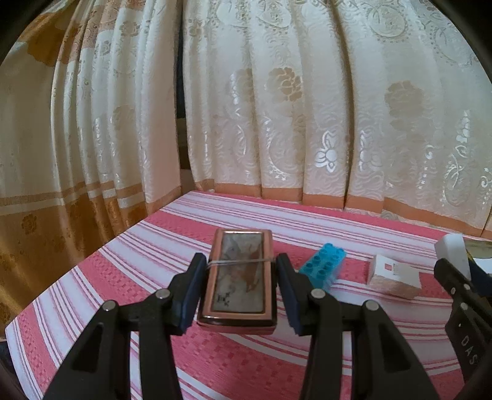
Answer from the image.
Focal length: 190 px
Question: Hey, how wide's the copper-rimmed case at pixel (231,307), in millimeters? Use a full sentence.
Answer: The copper-rimmed case at pixel (231,307) is approximately 40 millimeters in width.

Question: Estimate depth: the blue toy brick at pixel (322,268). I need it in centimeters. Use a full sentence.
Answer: Measured from the camera, the blue toy brick at pixel (322,268) is 17.7 centimeters away.

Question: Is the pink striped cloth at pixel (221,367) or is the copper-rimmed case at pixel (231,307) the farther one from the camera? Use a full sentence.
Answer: Between the copper-rimmed case at pixel (231,307) and the pink striped cloth at pixel (221,367), the one that lies farther from the camera is the pink striped cloth.

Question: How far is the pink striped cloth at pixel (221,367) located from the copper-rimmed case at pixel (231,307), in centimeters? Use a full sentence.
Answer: Taking depth into account, the pink striped cloth at pixel (221,367) and the copper-rimmed case at pixel (231,307) are 9.1 centimeters apart.

